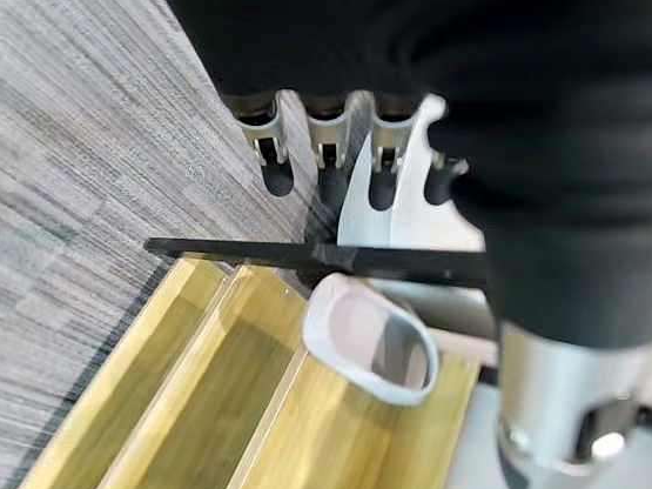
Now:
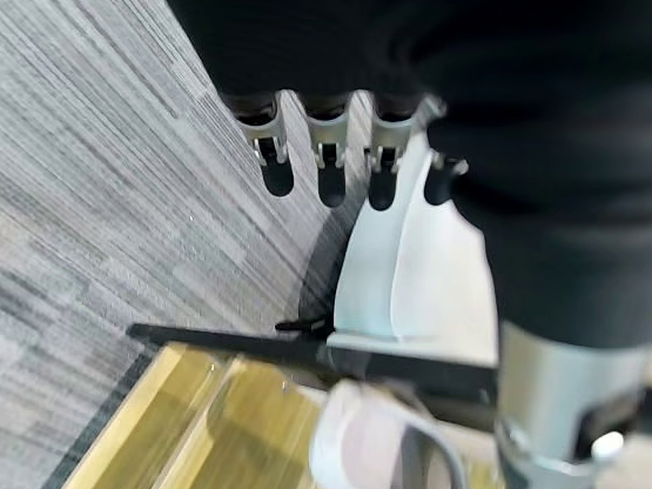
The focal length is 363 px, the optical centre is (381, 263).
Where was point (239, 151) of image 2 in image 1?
hidden
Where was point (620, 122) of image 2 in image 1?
on the gripper
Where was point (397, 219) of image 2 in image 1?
hidden
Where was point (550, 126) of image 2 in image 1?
on the gripper
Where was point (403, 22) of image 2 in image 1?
on the gripper
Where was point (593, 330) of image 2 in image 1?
on the gripper
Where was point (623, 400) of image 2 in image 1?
on the gripper
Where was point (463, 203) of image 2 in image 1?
on the gripper
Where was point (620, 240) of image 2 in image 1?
on the gripper
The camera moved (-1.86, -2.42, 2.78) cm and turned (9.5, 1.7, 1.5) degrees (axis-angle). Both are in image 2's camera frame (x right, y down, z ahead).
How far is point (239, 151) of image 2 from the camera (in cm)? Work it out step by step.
In image 1: hidden, so can't triangulate
Depth by eye ≈ 67.0 cm
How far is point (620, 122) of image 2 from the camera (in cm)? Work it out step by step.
In image 1: it moves with the camera, so can't triangulate
Depth by eye ≈ 4.2 cm
